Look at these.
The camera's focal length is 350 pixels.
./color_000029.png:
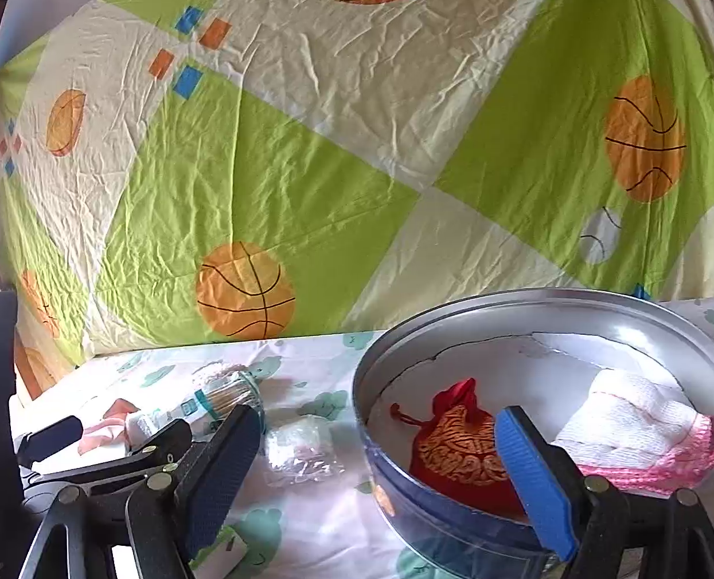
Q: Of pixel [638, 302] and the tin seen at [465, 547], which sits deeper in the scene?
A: pixel [638, 302]
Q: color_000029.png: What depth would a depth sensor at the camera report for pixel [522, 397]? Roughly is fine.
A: 26 cm
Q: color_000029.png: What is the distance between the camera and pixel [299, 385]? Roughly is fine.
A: 36 cm
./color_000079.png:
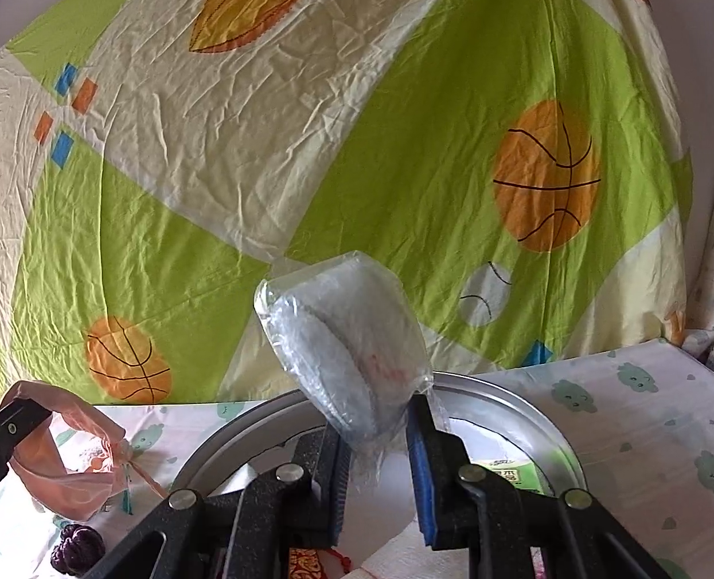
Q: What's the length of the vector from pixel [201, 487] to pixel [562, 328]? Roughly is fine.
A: 41 cm
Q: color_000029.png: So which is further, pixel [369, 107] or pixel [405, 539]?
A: pixel [369, 107]
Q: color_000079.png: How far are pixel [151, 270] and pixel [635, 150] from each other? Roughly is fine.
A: 56 cm
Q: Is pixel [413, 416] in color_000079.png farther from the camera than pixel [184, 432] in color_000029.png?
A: nope
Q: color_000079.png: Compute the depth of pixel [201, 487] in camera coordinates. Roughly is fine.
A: 22 cm
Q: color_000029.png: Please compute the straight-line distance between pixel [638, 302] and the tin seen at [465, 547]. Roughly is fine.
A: 26 cm
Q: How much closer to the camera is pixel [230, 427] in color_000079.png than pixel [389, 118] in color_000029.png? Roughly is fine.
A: 8 cm
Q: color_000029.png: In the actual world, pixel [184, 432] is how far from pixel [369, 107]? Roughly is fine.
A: 34 cm
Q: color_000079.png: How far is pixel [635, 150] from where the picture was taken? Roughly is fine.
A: 28 cm
